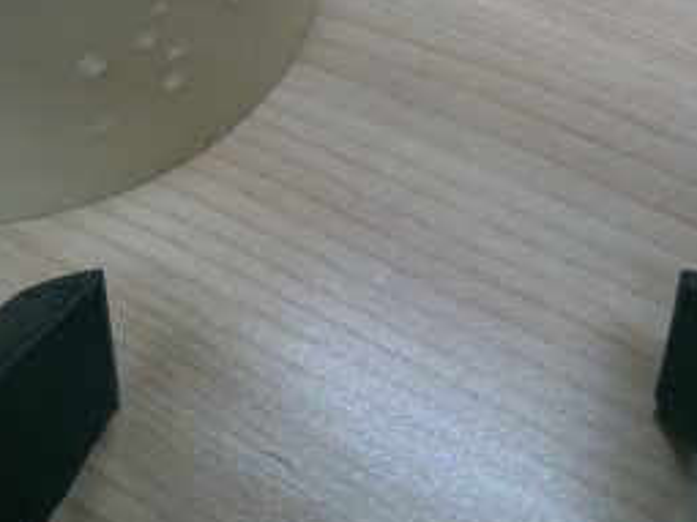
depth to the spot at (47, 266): 11.0 centimetres
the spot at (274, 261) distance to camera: 11.0 centimetres
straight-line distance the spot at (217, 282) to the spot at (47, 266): 3.3 centimetres
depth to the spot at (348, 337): 10.4 centimetres
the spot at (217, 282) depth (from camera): 10.8 centimetres
